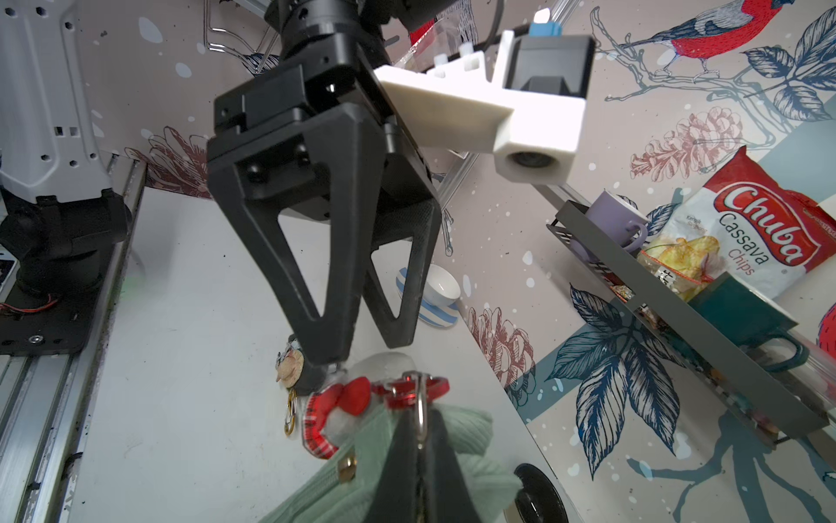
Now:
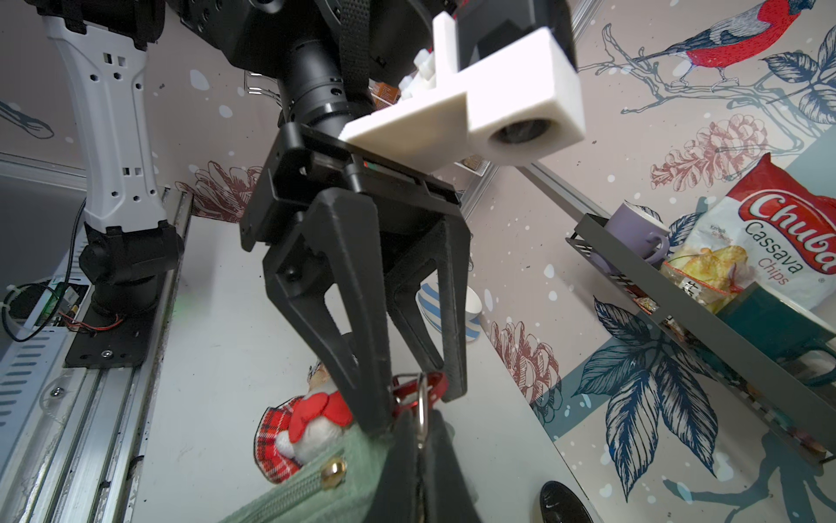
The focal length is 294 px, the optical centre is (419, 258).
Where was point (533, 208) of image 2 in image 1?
[514, 194]
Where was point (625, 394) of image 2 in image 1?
[596, 378]
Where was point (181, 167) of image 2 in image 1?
[131, 131]
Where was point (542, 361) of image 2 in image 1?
[517, 346]
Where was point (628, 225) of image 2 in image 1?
[608, 213]
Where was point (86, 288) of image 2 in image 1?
[11, 264]
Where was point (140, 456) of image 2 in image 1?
[78, 454]
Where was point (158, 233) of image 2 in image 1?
[102, 203]
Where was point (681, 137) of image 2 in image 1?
[662, 127]
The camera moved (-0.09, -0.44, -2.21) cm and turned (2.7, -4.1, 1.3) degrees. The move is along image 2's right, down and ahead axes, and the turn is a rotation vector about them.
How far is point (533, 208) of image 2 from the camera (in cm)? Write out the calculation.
Same point in image 1: (514, 194)
Lens distortion: small
With the camera's turn undone = (514, 194) rotated by (-2.7, 4.1, -1.3) degrees = (535, 205)
Shift in y = 205 - 208 = -3 px, too small to triangulate
Depth by eye ≈ 82.6 cm
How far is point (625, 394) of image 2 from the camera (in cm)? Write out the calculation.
Same point in image 1: (596, 378)
Lens distortion: small, but non-square pixels can throw off triangulation
Depth by eye ≈ 61.6 cm
